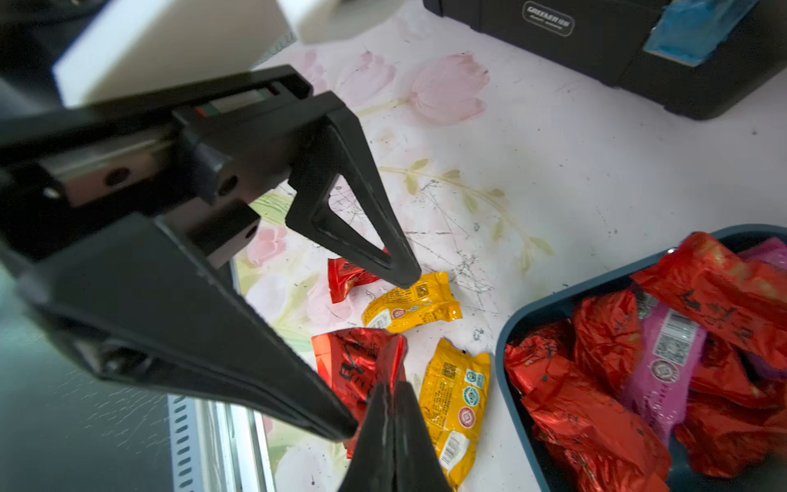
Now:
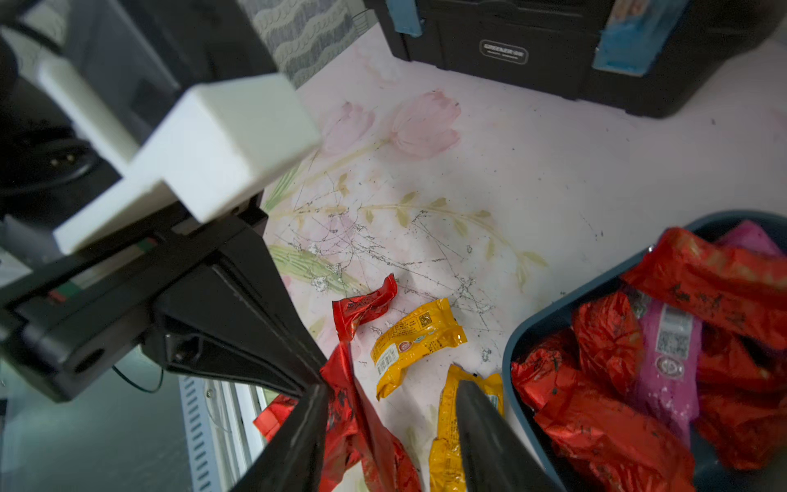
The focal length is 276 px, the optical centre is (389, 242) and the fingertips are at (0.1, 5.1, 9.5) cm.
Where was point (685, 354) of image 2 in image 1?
[682, 361]
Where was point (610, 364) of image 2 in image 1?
[607, 360]
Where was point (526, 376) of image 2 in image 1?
[517, 360]
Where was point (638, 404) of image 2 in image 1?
[626, 402]
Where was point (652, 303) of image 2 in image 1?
[658, 307]
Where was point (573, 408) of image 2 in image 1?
[563, 396]
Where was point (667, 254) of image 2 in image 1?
[687, 259]
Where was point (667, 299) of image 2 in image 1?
[675, 305]
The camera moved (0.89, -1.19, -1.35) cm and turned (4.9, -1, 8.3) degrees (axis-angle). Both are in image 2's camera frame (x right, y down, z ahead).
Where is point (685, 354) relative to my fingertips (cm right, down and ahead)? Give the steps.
In image 1: (682, 361)
Lens distortion: small
Without the rotation = (682, 361) rotated by (-4.9, 1, -8.3) degrees = (720, 345)
Disparity in x = 720 - 685 = 35 px
Pixels from centre = 720 - 389 = 331 px
Depth = (focal length × move right - pixels from centre × move ahead) / disparity = (276 × 0.89 - 331 × (-1.35)) / 35 = (245.64 - (-446.85)) / 35 = 692.49 / 35 = 19.8 cm
Right of the camera ≈ 21.3 cm
Down from the camera ≈ 7.6 cm
From the fingertips = (right, down, depth) - fingertips = (21.3, 7.6, 19.8) - (0.1, 5.1, 9.5) = (21.2, 2.5, 10.3) cm
If I closed now, would that point be between the fingertips? no
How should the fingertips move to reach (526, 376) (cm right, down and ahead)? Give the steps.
In image 1: (517, 360)
Lens distortion: small
Without the rotation = (517, 360) rotated by (-4.9, 1, -8.3) degrees = (546, 369)
Disparity in x = 546 - 526 = 20 px
Pixels from centre = 546 - 389 = 157 px
Depth = (focal length × move right - pixels from centre × move ahead) / disparity = (276 × 0.89 - 157 × (-1.35)) / 20 = (245.64 - (-211.95)) / 20 = 457.59 / 20 = 22.9 cm
Right of the camera ≈ 11.4 cm
Down from the camera ≈ 10.5 cm
From the fingertips = (right, down, depth) - fingertips = (11.4, 10.5, 22.9) - (0.1, 5.1, 9.5) = (11.3, 5.4, 13.4) cm
If I closed now, would that point be between the fingertips? no
